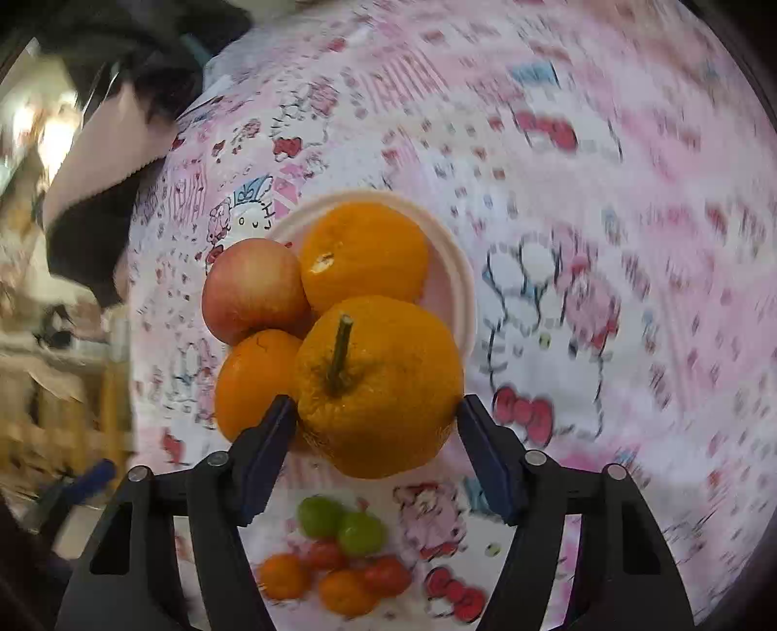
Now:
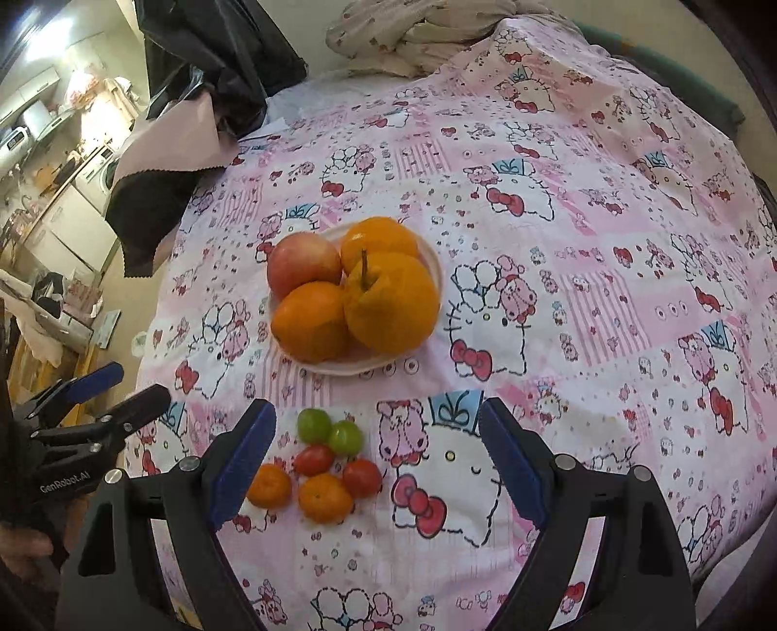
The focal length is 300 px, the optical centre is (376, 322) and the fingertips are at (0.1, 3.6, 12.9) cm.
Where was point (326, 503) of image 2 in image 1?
[348, 606]
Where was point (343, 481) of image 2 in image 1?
[364, 583]
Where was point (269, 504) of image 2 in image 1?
[290, 595]
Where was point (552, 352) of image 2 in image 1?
[638, 396]
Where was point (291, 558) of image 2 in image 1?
out of view
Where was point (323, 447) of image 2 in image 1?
[334, 544]
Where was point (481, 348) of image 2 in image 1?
[538, 392]
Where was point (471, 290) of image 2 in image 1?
[517, 295]
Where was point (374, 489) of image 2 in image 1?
[401, 588]
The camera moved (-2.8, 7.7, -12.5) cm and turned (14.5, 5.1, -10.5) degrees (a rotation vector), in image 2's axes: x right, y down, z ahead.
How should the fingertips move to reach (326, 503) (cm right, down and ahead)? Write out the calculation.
Match in image 1: (348, 606)
Lens distortion: too large to triangulate
Depth ≈ 20.5 cm
Right of the camera ≈ -4.0 cm
Down from the camera ≈ 14.4 cm
From the fingertips = (right, down, depth) − fingertips = (-4.0, 14.4, 20.5) − (0.1, 3.6, 12.9) = (-4.1, 10.8, 7.6) cm
Between the fingers? no
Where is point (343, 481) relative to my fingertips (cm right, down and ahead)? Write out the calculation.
Match in image 1: (364, 583)
Lens distortion: too large to triangulate
Depth ≈ 22.2 cm
Right of the camera ≈ -2.7 cm
Down from the camera ≈ 13.1 cm
From the fingertips = (right, down, depth) − fingertips = (-2.7, 13.1, 22.2) − (0.1, 3.6, 12.9) = (-2.8, 9.5, 9.3) cm
Between the fingers? no
